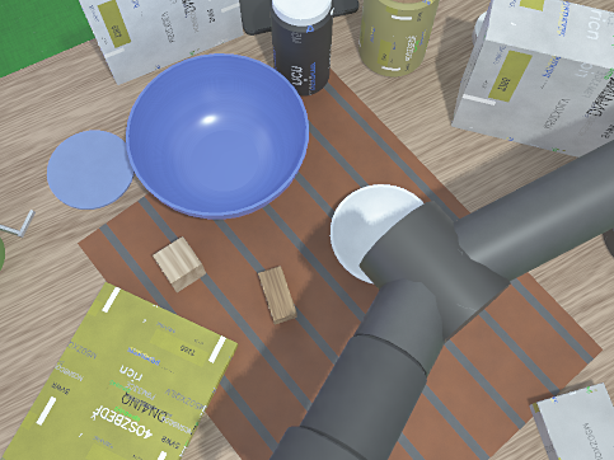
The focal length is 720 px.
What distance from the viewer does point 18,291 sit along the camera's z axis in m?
0.769

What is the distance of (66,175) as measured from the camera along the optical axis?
0.811 meters

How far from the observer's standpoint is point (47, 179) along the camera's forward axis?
31.87 inches

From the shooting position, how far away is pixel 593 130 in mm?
767

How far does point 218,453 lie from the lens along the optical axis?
0.713 meters

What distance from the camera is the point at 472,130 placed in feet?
2.734

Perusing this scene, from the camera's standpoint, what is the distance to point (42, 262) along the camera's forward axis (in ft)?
2.561

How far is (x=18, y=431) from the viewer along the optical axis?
70.8 cm
